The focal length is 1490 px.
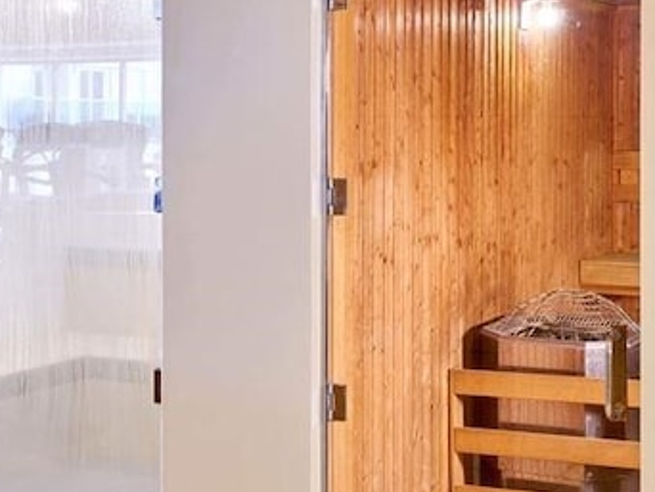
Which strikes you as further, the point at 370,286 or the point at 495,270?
the point at 495,270

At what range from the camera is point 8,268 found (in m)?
4.63

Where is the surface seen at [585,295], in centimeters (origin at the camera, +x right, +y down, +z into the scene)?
(102, 20, 594)

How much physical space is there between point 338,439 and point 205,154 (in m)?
0.88

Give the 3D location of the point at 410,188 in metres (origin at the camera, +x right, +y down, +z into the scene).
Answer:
(0.29, -0.20, 5.17)

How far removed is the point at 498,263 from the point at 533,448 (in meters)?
0.90

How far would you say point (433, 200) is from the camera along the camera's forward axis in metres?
5.38

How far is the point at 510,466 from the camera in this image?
19.1ft

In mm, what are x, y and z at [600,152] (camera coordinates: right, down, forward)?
(1315, -452, 7272)

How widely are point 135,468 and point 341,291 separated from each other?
0.89 m

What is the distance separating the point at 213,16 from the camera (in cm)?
414

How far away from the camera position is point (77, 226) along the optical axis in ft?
14.7

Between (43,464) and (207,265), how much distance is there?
0.94m

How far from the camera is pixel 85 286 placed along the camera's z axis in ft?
14.7

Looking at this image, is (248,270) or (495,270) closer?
(248,270)

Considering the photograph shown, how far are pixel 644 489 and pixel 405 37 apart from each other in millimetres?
1969

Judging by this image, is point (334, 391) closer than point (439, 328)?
Yes

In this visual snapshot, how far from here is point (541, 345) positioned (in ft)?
18.5

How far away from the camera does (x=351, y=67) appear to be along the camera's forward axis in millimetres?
4150

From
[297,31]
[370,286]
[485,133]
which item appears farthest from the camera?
[485,133]

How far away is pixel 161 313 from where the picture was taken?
4.31 m

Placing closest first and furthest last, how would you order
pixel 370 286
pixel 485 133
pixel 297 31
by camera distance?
pixel 297 31, pixel 370 286, pixel 485 133

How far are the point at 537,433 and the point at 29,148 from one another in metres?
2.20
